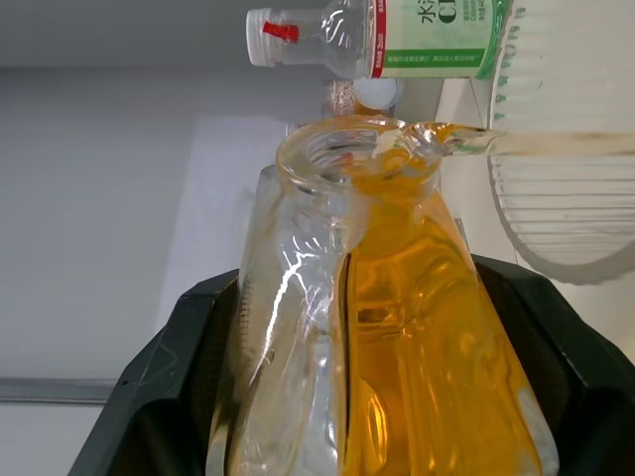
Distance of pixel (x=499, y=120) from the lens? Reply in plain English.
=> Pixel (x=499, y=120) appears at a camera distance of 29.5 centimetres.
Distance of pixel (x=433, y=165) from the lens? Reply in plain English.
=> Pixel (x=433, y=165) appears at a camera distance of 8.5 centimetres.
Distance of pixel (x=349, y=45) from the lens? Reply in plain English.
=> Pixel (x=349, y=45) appears at a camera distance of 28.1 centimetres.
